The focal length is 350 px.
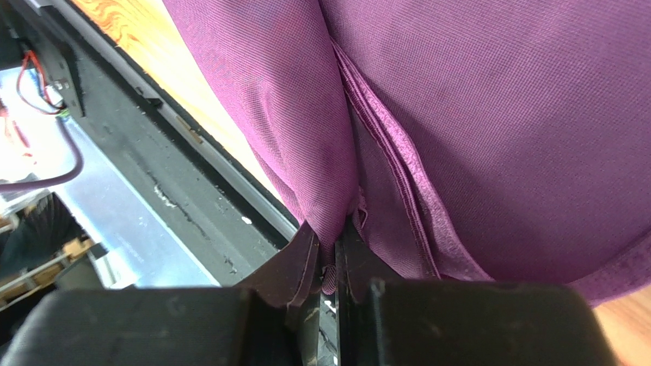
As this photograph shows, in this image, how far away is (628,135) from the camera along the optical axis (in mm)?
78

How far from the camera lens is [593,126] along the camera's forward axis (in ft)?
0.267

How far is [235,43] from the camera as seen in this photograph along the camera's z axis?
11.3 cm

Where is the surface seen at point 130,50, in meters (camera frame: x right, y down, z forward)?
(-0.123, -0.084, 0.219)

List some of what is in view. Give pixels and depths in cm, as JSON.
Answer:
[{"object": "napkin", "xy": [516, 109], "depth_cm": 9.0}]

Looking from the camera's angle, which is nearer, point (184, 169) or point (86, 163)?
point (184, 169)

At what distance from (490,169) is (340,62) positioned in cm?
5.9

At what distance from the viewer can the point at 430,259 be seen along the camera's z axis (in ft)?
0.399

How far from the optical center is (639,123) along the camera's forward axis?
0.247 ft

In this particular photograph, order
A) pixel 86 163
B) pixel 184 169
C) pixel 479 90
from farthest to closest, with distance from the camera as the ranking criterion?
1. pixel 86 163
2. pixel 184 169
3. pixel 479 90

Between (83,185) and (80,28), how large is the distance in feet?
1.067

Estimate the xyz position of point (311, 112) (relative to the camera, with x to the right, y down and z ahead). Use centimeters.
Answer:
(-0.5, -2.3, 11.3)

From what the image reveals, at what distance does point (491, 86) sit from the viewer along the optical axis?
0.301 feet

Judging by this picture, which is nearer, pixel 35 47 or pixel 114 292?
pixel 114 292

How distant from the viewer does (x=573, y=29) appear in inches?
2.96

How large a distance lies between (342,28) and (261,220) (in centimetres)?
14.0

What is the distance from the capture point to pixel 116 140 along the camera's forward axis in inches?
12.10
